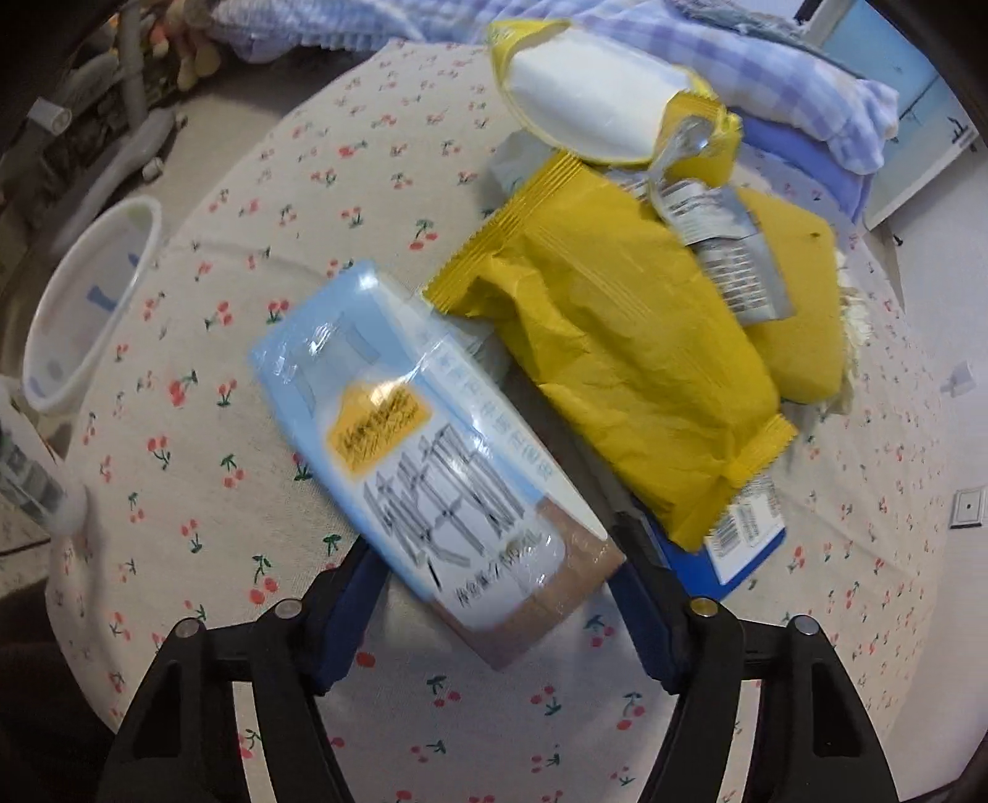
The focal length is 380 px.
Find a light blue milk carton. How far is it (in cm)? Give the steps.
Pixel: (427, 457)
Edges: (352, 523), (511, 403)
Apparent span = √((511 - 352)² + (523 - 403)²) = 199 px
Actual span ≈ 5.2 cm
Depth = focal length · actual span / apparent span = 380 · 5.2 / 199 = 9.9 cm
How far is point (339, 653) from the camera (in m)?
0.071
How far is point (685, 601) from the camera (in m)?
0.075
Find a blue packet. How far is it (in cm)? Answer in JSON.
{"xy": [734, 544], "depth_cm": 11.1}
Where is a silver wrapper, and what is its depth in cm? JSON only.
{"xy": [722, 246], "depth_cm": 9.8}
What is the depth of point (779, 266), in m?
0.107
